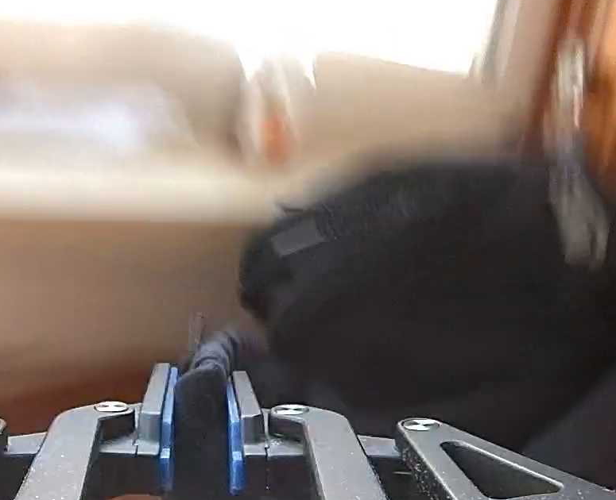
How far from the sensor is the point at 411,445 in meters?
0.085

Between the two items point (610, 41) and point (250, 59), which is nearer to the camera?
point (250, 59)

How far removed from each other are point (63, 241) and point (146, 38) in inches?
6.52

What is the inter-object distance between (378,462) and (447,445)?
11 mm

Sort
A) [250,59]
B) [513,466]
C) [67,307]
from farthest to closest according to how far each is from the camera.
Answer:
[250,59] > [67,307] > [513,466]

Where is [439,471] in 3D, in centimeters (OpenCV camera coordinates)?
(1.9, 3.0, 7.6)

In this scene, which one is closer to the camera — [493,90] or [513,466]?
[513,466]

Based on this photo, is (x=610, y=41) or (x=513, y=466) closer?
(x=513, y=466)

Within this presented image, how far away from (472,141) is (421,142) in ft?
0.200

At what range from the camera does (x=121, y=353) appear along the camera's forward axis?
307 millimetres

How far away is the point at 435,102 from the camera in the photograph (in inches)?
18.95

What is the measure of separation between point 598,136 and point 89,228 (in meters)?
0.439

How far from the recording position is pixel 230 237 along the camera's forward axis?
0.283 m

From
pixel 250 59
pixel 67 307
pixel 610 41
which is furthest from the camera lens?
pixel 610 41

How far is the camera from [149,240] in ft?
0.859

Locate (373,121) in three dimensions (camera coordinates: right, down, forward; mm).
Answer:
(53, -100, 458)

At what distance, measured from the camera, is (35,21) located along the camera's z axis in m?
0.308

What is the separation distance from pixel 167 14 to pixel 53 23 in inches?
2.91

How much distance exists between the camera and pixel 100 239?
0.818 ft

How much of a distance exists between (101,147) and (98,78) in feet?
0.261

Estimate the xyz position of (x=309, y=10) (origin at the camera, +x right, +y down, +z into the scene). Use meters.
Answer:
(0.006, -0.179, 0.425)

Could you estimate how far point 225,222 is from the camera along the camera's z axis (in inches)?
10.93

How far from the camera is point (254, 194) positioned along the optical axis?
0.312 metres
